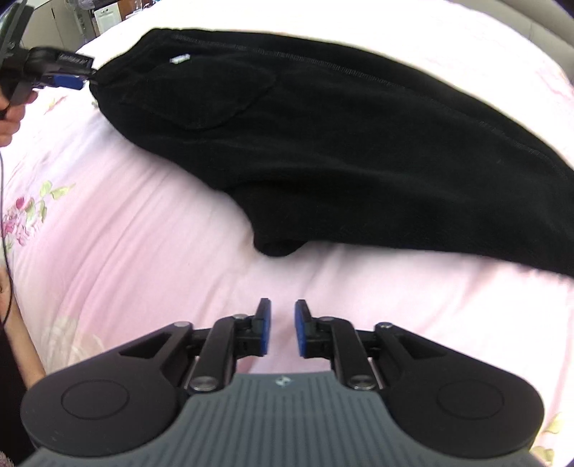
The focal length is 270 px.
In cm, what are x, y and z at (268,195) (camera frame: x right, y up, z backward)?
(-1.2, 3.1, -18.6)

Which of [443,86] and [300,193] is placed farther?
[443,86]

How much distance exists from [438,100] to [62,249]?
42.9cm

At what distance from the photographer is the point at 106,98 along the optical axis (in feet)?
0.797

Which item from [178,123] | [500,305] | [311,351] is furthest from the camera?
[178,123]

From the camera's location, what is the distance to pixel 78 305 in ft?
0.526

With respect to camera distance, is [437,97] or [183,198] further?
[437,97]

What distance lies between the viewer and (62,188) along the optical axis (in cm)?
21.9

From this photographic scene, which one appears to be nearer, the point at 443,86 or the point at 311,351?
the point at 311,351

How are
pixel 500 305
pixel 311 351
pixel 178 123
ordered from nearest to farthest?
pixel 311 351, pixel 500 305, pixel 178 123

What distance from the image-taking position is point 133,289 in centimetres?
16.4

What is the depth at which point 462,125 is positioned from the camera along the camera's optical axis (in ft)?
0.773

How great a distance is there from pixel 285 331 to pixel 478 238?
170 millimetres

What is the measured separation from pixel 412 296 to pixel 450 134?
0.185m

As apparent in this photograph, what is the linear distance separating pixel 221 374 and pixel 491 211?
0.246m

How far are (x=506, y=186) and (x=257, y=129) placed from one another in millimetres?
259

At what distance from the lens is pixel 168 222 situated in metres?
0.191

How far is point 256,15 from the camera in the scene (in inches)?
20.06

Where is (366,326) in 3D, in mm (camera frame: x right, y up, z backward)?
(50, -53, -156)

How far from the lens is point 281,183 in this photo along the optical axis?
0.188m

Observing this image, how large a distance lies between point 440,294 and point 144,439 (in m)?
0.188

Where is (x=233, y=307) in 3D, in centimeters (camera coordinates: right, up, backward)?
(-3.3, -4.1, -16.0)

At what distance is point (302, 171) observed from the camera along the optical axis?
0.605ft
